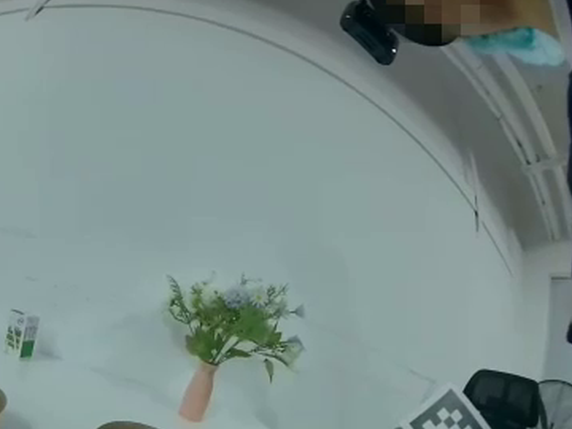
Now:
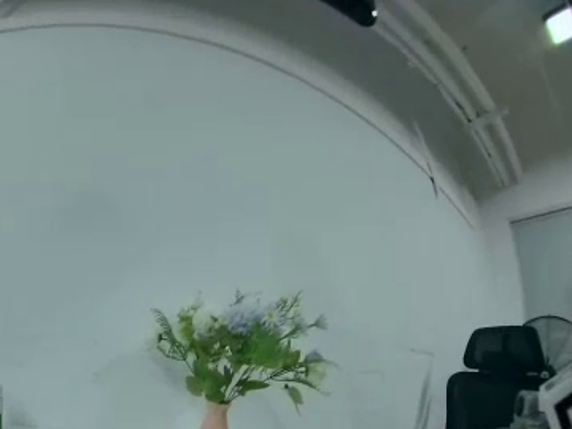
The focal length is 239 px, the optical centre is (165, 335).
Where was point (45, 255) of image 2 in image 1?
[91, 218]
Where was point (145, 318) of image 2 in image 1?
[161, 284]
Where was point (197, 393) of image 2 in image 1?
[193, 352]
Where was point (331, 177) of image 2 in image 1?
[365, 189]
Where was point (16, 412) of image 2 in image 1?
[45, 343]
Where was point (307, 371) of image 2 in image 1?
[284, 350]
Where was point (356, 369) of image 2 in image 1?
[349, 373]
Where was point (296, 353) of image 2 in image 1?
[278, 334]
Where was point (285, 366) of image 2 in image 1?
[268, 343]
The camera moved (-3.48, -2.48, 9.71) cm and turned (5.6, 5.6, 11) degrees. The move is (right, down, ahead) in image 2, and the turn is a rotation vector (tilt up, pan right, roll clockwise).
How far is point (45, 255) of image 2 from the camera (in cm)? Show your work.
In image 1: (91, 218)
Lens distortion: too large to triangulate
Depth ≈ 49.5 cm
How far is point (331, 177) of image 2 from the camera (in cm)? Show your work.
In image 1: (365, 189)
Lens distortion: too large to triangulate
Depth ≈ 63.9 cm
